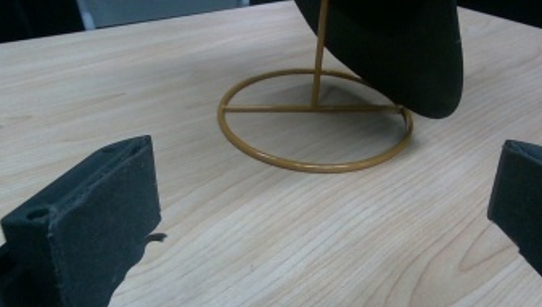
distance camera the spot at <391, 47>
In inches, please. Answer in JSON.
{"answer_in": 8.3}

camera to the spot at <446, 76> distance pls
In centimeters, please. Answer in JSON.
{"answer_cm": 19.1}

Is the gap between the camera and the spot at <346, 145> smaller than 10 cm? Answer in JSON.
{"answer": false}

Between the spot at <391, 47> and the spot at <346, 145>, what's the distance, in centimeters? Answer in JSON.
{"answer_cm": 7.7}

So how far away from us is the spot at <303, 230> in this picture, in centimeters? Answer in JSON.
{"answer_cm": 19.3}

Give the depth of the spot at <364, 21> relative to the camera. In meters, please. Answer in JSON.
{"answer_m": 0.224}

